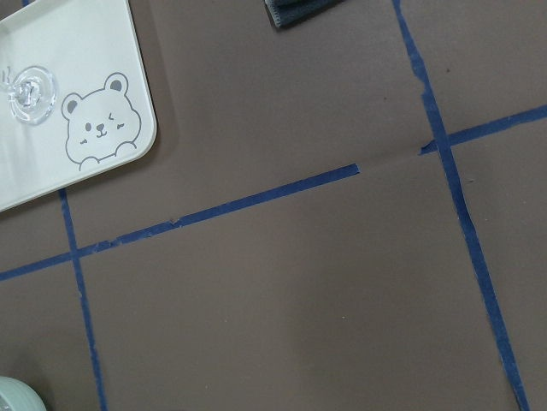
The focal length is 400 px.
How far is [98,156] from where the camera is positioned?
43.8cm

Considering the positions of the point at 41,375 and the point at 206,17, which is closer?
the point at 206,17

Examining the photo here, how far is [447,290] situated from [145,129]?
33.1 centimetres

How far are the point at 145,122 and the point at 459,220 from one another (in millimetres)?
321

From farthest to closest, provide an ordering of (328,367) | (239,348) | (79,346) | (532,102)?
(79,346) → (239,348) → (328,367) → (532,102)

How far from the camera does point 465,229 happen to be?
1.068ft

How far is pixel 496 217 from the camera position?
319 mm

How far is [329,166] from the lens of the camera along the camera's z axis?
36.2cm

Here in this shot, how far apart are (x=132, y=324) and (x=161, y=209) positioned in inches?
4.95

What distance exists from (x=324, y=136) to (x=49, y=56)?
34.9cm

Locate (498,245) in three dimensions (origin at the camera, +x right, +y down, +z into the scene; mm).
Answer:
(180, 33, 317)

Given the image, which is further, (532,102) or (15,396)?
(15,396)

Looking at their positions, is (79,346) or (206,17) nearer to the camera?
(206,17)

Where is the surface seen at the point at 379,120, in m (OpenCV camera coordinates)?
(0.092, -0.074, 0.350)

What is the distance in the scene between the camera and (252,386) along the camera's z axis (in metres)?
0.376

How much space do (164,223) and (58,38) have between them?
262mm

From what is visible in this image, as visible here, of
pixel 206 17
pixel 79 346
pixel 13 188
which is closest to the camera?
pixel 206 17

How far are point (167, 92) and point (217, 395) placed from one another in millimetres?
312

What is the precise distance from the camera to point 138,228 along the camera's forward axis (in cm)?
42.1

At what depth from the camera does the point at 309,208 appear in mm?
366

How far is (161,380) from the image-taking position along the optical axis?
405 millimetres

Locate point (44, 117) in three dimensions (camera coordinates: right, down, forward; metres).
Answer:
(-0.271, -0.102, 0.465)

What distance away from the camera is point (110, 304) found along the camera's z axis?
0.428m
